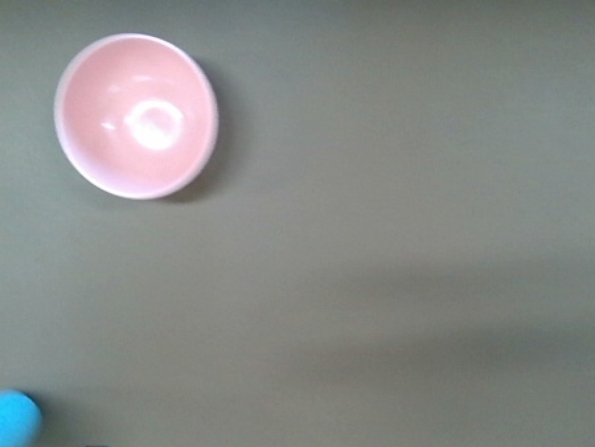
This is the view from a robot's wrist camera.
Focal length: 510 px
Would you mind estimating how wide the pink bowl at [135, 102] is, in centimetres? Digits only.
13.6
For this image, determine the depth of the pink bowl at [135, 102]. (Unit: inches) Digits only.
18.2
